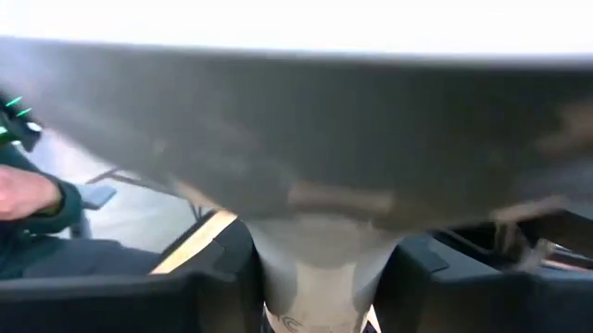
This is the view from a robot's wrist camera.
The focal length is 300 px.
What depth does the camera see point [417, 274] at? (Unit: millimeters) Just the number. 62
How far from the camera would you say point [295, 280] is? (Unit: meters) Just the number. 0.073
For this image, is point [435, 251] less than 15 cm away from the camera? Yes
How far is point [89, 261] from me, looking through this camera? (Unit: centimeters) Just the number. 55.5
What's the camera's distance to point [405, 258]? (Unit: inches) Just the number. 2.7
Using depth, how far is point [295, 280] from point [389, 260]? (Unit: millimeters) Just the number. 24
